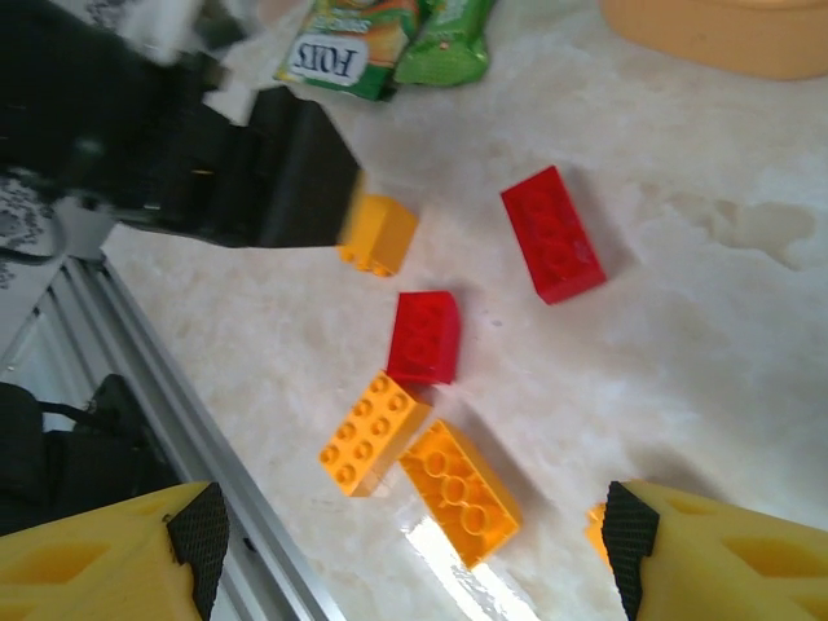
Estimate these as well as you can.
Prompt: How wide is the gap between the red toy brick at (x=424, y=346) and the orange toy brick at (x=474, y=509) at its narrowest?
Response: 0.7 inches

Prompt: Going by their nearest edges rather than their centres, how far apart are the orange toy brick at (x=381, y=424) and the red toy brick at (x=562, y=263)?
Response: 3.2 inches

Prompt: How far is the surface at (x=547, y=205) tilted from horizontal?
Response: 2°

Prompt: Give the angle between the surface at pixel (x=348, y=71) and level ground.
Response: 13°

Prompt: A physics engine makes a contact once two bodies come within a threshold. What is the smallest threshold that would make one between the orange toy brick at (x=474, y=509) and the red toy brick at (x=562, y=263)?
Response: 3.0 inches

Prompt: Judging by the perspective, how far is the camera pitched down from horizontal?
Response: 54°

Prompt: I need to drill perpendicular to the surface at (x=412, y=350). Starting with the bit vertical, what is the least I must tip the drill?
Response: 3°

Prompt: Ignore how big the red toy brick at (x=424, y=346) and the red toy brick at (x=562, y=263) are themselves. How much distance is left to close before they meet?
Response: 1.7 inches

